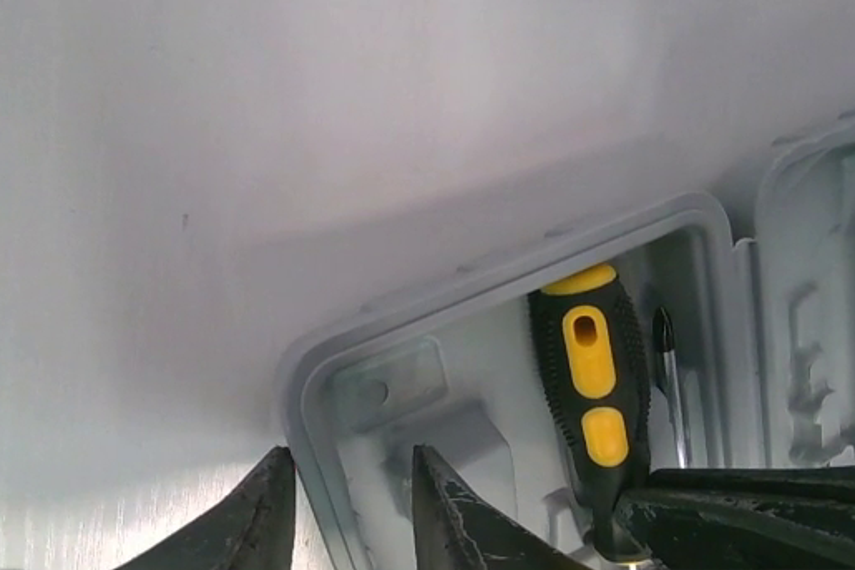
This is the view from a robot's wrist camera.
Q: Would the grey hinged plastic tool case seen at (797, 366) have to move rightward in the picture to reach its centre?
A: no
Q: Is the screwdriver seen at (583, 319) inside a full-height crop that spans from the image's right edge to the gripper?
A: yes
Q: Does hugging the right side of the frame give more or less clearance from the grey hinged plastic tool case seen at (797, 366) than hugging the left side?
A: less
Q: Which direction, right or left, would you tug the screwdriver seen at (583, 319) to get it nearer the middle of the image?
A: left
